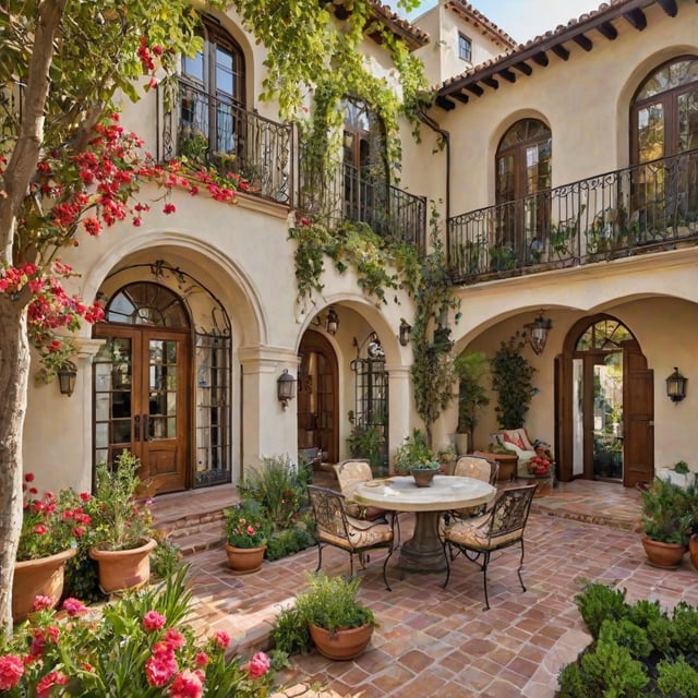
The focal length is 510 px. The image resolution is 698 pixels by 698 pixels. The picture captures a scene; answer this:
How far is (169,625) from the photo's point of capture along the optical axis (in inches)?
115

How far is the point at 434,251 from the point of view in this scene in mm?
10016

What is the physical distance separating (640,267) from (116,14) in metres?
6.94

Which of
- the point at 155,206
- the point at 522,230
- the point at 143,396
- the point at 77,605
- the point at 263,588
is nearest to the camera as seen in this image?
the point at 77,605

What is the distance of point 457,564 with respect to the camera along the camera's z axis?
18.6ft

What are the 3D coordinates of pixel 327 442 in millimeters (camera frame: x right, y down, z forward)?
(-459, 2015, 10977)

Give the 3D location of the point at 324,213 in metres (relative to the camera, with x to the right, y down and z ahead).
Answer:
(-0.39, -2.18, 8.16)

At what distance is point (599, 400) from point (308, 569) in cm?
756

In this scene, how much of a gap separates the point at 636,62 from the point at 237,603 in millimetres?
9356

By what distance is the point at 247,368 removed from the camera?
7.21m

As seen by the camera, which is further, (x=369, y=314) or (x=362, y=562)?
(x=369, y=314)

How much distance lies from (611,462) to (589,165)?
5723 mm

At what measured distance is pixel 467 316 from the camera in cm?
944

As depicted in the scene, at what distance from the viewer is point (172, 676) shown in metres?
2.32

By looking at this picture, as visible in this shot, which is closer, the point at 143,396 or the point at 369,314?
the point at 143,396

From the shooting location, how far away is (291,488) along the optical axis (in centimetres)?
651

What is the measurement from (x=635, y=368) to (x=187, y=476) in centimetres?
817

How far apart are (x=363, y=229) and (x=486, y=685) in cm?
680

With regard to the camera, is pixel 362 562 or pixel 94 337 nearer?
pixel 362 562

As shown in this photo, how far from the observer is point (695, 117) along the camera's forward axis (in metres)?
7.70

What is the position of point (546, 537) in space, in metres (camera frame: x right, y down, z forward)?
(2.66, 2.53, 6.82)

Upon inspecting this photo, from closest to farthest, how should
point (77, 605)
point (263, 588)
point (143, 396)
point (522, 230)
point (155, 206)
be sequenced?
point (77, 605)
point (263, 588)
point (155, 206)
point (143, 396)
point (522, 230)

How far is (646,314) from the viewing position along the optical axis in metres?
9.12
